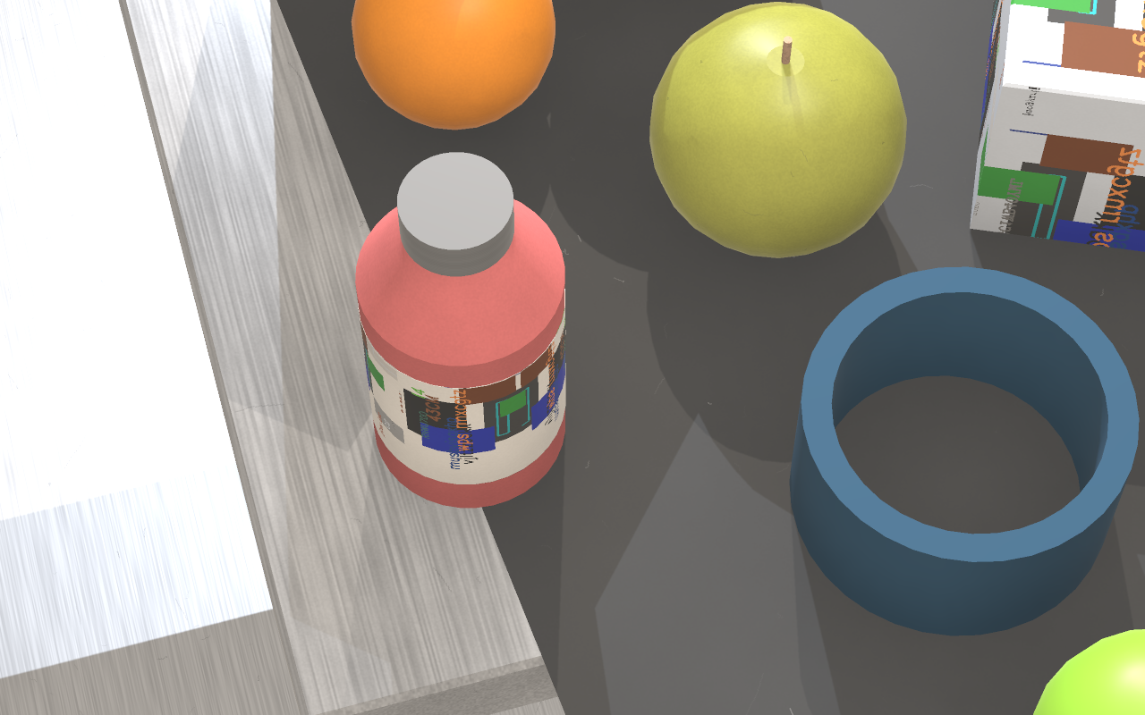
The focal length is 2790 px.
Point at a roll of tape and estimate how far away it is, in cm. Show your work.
Position in the image: (1001, 353)
Edges: (910, 627), (1008, 274)
Apparent span = √((1008 - 910)² + (627 - 274)²) = 366 px
Physical span ≈ 10.3 cm
Distance = focal length × physical span / apparent span = 2790 × 10.3 / 366 = 78.5 cm
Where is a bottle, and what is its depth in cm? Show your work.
Position in the image: (463, 335)
Edges: (362, 330), (565, 329)
Apparent span = √((565 - 362)² + (330 - 329)²) = 203 px
Physical span ≈ 5.5 cm
Distance = focal length × physical span / apparent span = 2790 × 5.5 / 203 = 75.6 cm
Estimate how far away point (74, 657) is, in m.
1.600
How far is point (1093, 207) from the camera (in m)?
0.832
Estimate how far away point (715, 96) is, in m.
0.799
